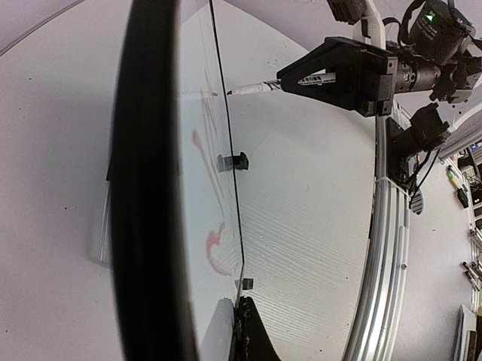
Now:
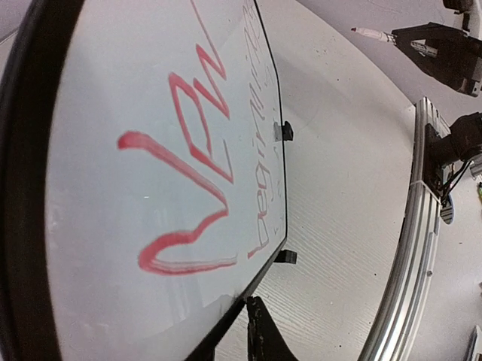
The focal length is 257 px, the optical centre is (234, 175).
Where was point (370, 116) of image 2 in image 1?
[327, 121]
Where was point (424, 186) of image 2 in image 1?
[389, 181]
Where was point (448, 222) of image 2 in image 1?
[418, 213]
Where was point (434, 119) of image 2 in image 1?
[395, 112]
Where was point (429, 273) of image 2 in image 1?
[403, 266]
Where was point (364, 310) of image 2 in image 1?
[340, 314]
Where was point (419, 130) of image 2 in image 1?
[379, 125]
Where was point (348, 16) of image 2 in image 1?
[298, 20]
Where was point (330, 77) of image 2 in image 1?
hidden
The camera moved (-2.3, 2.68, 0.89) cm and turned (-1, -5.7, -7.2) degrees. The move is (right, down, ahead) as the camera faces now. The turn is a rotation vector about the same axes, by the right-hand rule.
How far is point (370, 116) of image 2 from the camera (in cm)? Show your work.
In image 1: (327, 121)
Lens distortion: too large to triangulate
Estimated depth ~ 44.3 cm
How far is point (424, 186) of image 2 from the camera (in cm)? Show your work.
In image 1: (389, 181)
Lens distortion: too large to triangulate
Estimated depth ~ 42.0 cm
